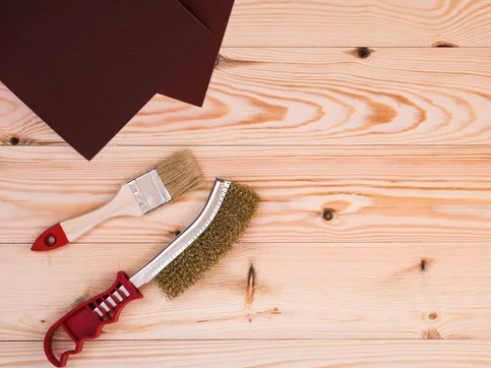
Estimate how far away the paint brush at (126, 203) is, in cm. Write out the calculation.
Edge pixels: (32, 250), (193, 154)
Actual span across the line of sight ≈ 27.7 cm
Span in pixels = √((193 − 32)² + (250 − 154)²) = 187 px
Focal length ≈ 570 px
Distance = focal length × actual span ÷ span in pixels = 570 × 27.7 ÷ 187 = 84.4 cm
